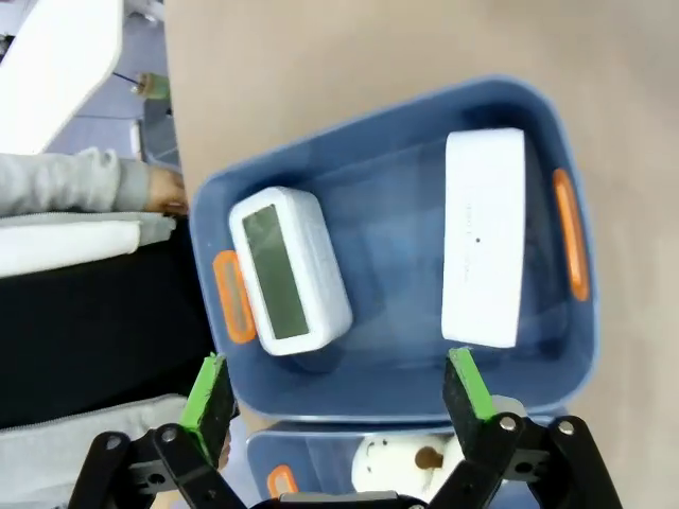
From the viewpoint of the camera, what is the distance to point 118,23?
0.557 metres

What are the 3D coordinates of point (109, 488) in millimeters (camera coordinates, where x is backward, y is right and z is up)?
(-70, -56, -55)

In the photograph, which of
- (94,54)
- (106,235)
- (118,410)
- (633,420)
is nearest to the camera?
(633,420)

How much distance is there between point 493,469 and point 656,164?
0.293 meters

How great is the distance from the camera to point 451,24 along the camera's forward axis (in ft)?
0.922

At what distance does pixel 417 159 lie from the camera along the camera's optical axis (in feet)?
1.008

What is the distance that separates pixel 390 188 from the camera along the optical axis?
321mm

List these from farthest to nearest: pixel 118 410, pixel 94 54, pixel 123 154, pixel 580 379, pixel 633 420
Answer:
pixel 123 154
pixel 94 54
pixel 118 410
pixel 633 420
pixel 580 379

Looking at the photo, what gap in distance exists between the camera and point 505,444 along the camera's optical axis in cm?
8.5

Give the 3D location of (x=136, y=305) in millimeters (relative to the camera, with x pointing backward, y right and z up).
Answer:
(-440, -257, -58)

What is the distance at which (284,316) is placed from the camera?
0.309 meters

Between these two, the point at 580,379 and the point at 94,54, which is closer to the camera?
the point at 580,379

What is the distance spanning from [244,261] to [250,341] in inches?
2.89

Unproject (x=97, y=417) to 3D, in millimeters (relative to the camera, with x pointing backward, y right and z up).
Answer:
(-351, -275, -179)

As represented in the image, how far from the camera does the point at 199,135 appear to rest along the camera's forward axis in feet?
1.346

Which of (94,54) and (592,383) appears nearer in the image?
(592,383)

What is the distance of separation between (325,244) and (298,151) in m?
0.090

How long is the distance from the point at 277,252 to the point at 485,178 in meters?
0.168

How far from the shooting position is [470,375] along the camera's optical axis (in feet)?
0.395

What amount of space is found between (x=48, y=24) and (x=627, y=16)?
1.310 meters

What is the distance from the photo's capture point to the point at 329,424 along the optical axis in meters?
0.273

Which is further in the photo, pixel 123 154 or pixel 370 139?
pixel 123 154

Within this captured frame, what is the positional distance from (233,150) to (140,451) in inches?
13.88
